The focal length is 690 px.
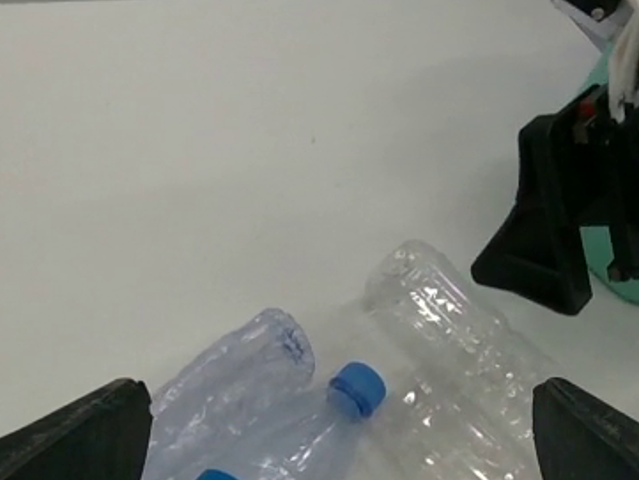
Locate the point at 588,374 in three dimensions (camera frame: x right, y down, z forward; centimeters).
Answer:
(21.2, 10.5, 52.5)

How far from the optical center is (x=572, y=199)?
32.0cm

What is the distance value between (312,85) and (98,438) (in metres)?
0.552

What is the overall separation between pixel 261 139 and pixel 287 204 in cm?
7.0

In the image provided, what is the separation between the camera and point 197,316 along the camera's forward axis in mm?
460

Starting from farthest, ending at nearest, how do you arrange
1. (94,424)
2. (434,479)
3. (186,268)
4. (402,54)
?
(402,54) > (186,268) > (434,479) > (94,424)

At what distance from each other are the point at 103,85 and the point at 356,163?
0.210 meters

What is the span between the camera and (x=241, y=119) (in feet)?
1.940

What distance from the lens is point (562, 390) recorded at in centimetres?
12.6

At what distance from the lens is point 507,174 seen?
649 millimetres

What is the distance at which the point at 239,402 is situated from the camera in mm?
415

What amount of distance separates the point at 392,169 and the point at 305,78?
0.121 m

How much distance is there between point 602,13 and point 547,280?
13.0 centimetres

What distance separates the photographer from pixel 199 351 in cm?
44.4

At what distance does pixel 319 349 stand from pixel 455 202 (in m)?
0.208

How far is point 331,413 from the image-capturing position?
0.416m

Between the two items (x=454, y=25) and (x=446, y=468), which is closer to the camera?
(x=446, y=468)

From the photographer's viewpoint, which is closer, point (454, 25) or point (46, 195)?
point (46, 195)

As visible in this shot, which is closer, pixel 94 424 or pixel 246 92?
pixel 94 424

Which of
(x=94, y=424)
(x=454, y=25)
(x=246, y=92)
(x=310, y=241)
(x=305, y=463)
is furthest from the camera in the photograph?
(x=454, y=25)

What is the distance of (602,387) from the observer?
521 mm

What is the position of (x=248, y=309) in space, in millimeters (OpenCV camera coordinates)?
(-48, 48, 475)

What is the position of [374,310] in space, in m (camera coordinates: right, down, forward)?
(0.040, 0.052, 0.504)
